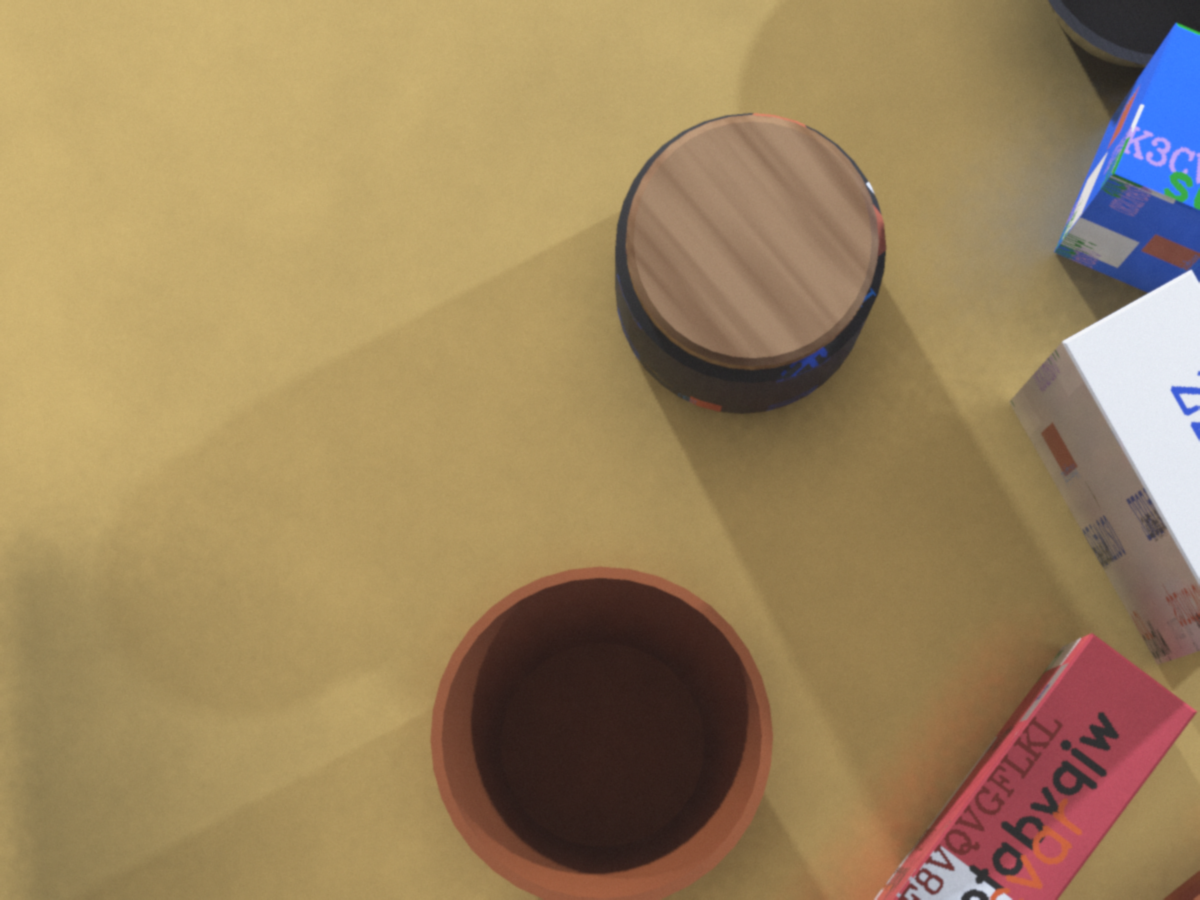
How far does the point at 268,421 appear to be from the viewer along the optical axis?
1.587m

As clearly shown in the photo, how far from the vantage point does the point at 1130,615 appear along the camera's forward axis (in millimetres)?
1580

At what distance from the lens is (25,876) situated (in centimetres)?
157.8

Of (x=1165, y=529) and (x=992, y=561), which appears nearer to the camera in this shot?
(x=1165, y=529)

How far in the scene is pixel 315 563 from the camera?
158.4cm

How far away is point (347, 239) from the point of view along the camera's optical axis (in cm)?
159.1

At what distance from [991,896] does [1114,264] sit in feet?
0.640

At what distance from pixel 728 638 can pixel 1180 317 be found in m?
0.161

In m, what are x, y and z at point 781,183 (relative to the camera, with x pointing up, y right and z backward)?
(0.070, 0.048, -1.460)

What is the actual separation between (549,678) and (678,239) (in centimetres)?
17.3

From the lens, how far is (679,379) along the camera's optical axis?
152.5 cm

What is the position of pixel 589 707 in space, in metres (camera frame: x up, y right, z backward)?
(-0.074, -0.003, -1.577)

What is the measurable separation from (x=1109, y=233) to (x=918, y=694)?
15.6 cm

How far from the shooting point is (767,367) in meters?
1.466

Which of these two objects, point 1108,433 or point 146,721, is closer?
point 1108,433

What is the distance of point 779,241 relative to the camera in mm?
1458
